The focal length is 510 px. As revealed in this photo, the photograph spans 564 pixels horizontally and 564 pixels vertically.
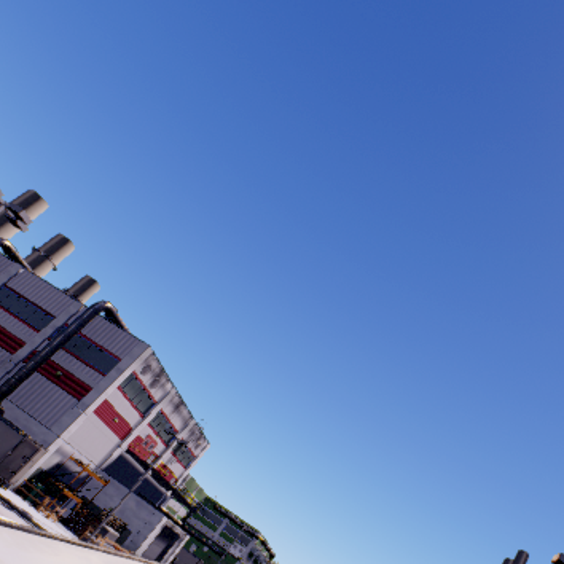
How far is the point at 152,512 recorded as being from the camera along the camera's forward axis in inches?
1789

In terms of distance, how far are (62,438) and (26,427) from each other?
10.0ft

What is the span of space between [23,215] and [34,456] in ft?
64.7

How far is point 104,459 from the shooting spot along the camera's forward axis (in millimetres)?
48823

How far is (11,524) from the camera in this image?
3440mm

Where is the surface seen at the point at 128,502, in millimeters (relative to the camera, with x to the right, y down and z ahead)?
(-13441, 20324, 46253)

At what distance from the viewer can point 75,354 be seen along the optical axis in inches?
1860

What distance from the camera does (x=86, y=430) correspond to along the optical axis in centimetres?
4507

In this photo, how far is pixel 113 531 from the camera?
3960cm

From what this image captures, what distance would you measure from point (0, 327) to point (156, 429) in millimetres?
16848

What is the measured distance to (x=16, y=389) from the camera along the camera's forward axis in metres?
45.6

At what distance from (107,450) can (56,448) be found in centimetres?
670

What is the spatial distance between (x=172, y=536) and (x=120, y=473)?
817 centimetres

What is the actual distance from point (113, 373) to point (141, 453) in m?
10.3

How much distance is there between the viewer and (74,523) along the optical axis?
4515 centimetres

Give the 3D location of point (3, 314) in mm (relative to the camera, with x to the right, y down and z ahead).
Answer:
(-24409, 3732, 50749)

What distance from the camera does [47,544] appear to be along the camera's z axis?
11.9ft

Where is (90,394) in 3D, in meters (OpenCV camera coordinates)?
(-15.39, 9.86, 44.36)
